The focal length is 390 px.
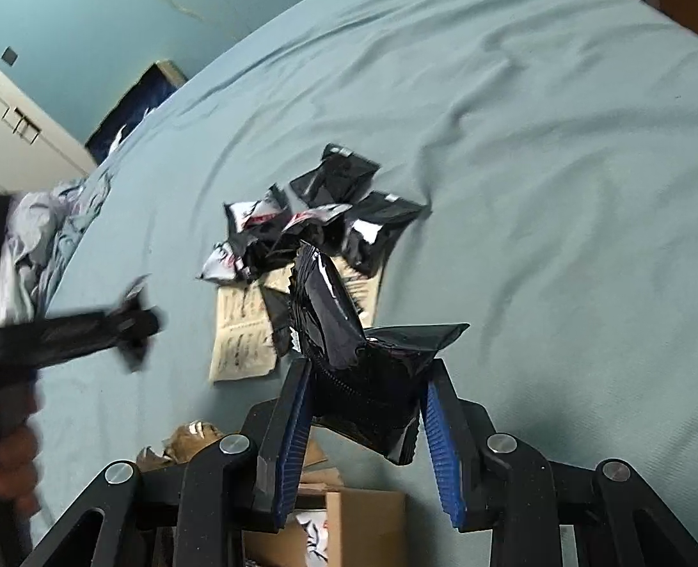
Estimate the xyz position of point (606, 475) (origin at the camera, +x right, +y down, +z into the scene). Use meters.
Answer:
(0.051, 0.039, 0.060)

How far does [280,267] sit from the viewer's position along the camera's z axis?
0.334 m

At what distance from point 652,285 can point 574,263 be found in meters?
0.052

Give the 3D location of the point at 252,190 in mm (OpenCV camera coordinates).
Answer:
(-109, -103, 426)

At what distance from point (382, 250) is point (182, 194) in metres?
0.376

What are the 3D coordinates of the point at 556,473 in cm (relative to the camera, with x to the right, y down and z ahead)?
(4.3, 4.1, 6.8)

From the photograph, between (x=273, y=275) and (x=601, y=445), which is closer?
(x=601, y=445)

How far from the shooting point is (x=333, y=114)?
0.417 meters

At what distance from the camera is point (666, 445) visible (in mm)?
137

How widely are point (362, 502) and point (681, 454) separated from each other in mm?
163

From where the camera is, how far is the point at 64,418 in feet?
1.465

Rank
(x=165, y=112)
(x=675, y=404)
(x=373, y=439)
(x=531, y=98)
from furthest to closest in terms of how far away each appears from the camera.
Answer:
(x=165, y=112)
(x=531, y=98)
(x=675, y=404)
(x=373, y=439)

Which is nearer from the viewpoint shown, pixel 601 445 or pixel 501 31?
pixel 601 445

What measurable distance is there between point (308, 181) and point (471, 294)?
17.7 cm

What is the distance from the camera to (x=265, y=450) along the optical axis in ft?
0.253

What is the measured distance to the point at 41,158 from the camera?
1.799 m

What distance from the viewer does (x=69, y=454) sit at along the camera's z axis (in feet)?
1.317

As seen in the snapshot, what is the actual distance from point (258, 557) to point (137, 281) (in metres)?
0.387

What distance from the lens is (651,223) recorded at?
188mm

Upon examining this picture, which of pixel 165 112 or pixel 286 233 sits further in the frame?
pixel 165 112

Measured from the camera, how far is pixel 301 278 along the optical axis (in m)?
0.128

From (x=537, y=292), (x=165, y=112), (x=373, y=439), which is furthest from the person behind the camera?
(x=165, y=112)

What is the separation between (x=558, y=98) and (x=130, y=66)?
2.014m
